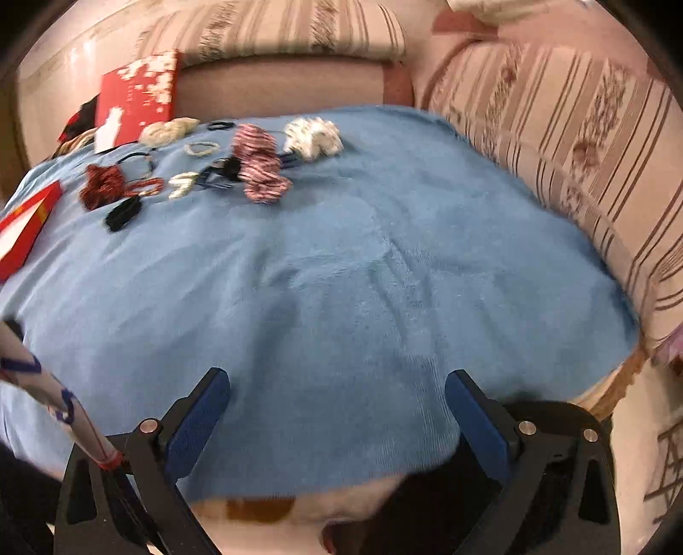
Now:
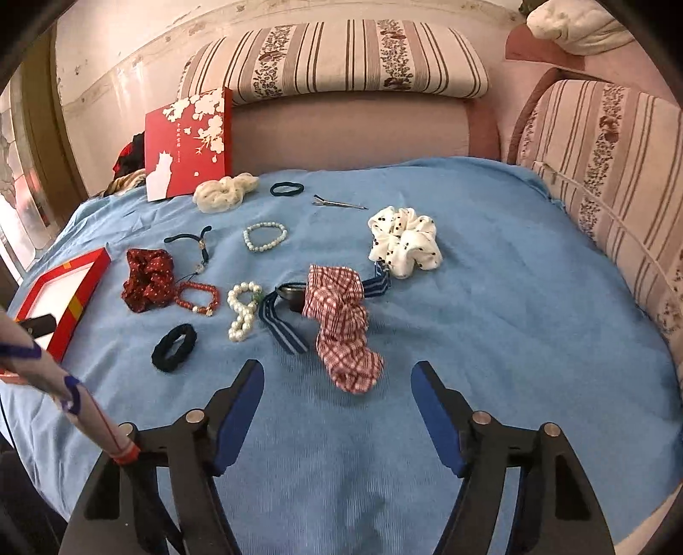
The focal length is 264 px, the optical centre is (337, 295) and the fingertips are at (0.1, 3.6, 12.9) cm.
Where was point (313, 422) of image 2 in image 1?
[234, 229]
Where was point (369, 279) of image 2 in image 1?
[283, 154]
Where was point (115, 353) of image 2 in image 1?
[68, 239]
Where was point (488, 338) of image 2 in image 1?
[381, 184]
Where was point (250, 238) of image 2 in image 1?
[190, 148]
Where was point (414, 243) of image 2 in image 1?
[318, 129]
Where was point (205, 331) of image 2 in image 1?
[150, 201]
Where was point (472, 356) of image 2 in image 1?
[367, 191]
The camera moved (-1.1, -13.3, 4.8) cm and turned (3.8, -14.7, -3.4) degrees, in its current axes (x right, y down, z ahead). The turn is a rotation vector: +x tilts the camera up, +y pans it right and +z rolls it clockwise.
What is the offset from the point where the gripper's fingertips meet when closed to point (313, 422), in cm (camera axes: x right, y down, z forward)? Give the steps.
Same point in image 1: (234, 229)
Lens distortion: too large to triangulate
Depth by eye ≈ 16.9 cm
Right of the camera ≈ -1.7 cm
Down from the camera ≈ 8.8 cm
Offset = (right, down, depth) - fingertips = (-1.7, 8.8, 16.9) - (0.1, 3.6, 12.9) = (-1.8, 5.2, 4.0) cm
Would the fingertips close on that exact spot? no
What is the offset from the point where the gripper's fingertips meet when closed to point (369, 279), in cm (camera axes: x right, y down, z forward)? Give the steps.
Same point in image 1: (283, 154)
Lens distortion: too large to triangulate
Depth by eye ≈ 24.4 cm
Right of the camera = (x - centre x) * depth / focal length = (369 - 337) * 24.4 / 264 = 3.0 cm
Down from the camera = (y - centre y) * depth / focal length = (279 - 295) * 24.4 / 264 = -1.5 cm
Offset = (right, down, depth) - fingertips = (3.0, -1.5, 24.4) - (0.1, 3.6, 12.9) = (2.9, -5.1, 11.5) cm
Would the fingertips close on that exact spot? no
